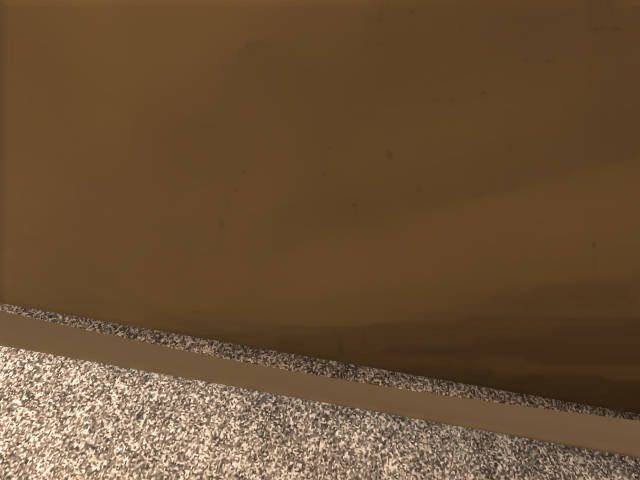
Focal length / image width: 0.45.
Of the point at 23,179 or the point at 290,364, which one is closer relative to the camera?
the point at 23,179

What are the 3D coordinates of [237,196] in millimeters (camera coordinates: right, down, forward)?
(-50, -26, 184)

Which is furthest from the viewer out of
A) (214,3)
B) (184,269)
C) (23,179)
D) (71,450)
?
(71,450)

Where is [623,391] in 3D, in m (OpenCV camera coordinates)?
(0.548, 0.273, 0.547)

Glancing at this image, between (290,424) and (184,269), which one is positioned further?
(290,424)

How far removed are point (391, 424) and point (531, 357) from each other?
44.5 cm

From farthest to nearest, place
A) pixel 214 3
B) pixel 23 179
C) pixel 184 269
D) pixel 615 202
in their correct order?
pixel 184 269, pixel 23 179, pixel 615 202, pixel 214 3

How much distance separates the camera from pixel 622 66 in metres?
0.09

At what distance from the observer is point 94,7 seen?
99 millimetres

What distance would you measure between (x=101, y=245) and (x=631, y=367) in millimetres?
645

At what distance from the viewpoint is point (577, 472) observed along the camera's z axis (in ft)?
2.37

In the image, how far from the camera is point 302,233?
213 millimetres

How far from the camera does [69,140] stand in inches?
6.38

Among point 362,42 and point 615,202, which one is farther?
point 615,202

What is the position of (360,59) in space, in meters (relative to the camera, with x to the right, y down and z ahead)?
(0.013, -0.060, 0.101)

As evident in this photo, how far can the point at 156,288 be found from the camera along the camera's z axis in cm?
41.4

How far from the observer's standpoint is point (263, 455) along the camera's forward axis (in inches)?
27.62

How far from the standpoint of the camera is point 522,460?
728mm

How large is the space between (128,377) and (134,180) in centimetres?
77.8

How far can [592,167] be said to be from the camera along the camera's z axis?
0.409 feet

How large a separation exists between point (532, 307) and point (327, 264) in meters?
0.18

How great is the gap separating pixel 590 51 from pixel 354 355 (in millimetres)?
654

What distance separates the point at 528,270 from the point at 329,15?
204 millimetres
